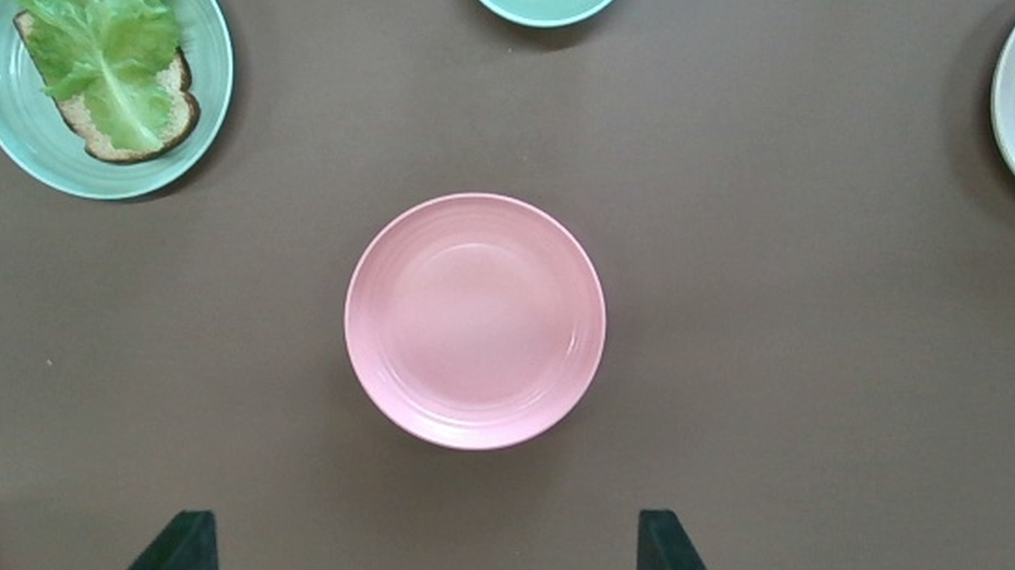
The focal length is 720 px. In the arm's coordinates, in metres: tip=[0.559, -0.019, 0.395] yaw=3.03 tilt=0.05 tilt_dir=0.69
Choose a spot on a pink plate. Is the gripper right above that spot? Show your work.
Pink plate: pixel (475, 303)
Where the gripper would land: (478, 274)
Gap right in the picture ≈ -0.003 m
Gap up in the picture ≈ -0.024 m
Picture right, in the arm's axes = (cos(yaw), sin(yaw)) = (cos(3.03), sin(3.03)) = (-0.994, 0.111)
Picture up, in the arm's axes = (-sin(yaw), cos(yaw)) = (-0.111, -0.994)
Move = gap right × picture right + gap up × picture up = -0.003 × (-0.994, 0.111) + (-0.024) × (-0.111, -0.994) = (0.006, 0.024) m
New position = tip + move = (0.559, -0.019) + (0.006, 0.024) = (0.565, 0.005) m
Distance to move = √(0.006² + 0.024²) = 0.025 m
Lined up (within 0.02 m)? 0.025 ≥ 0.02, so no
